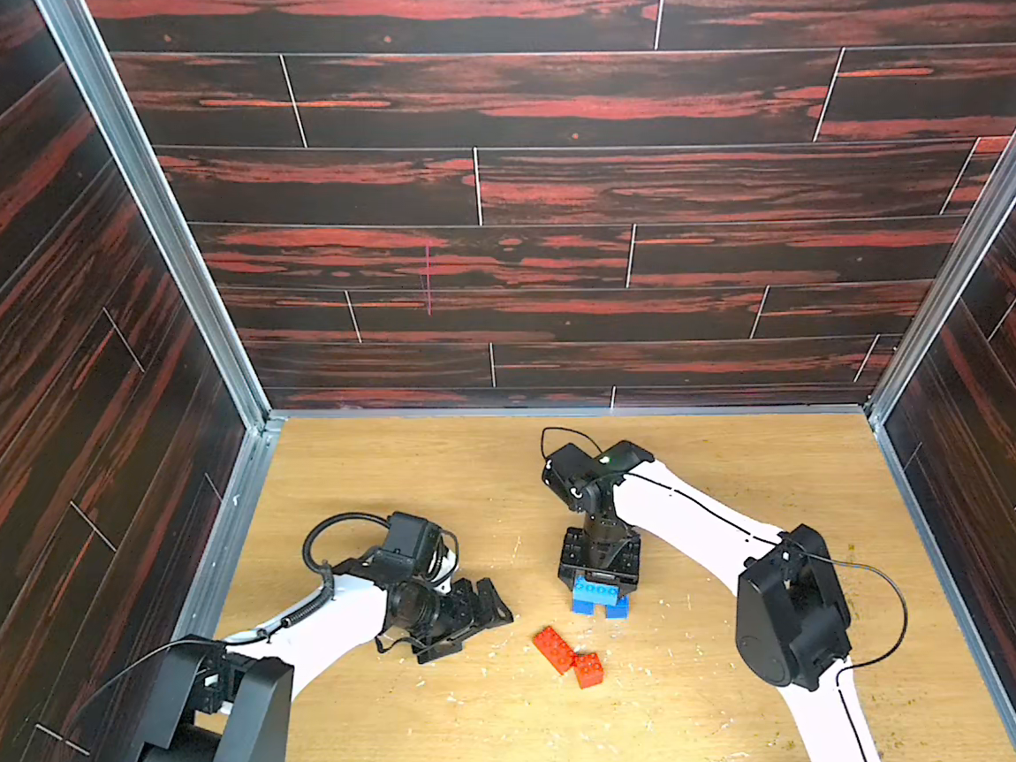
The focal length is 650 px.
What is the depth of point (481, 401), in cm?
124.6
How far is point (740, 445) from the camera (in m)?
1.19
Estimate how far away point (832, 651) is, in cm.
61.1
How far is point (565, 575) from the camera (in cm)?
87.0
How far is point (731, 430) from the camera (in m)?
1.21
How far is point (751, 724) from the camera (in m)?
0.87
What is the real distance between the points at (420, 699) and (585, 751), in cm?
23.5
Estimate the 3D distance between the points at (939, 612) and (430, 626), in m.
0.76
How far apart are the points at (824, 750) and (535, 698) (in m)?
0.39
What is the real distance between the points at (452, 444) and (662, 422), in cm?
39.5
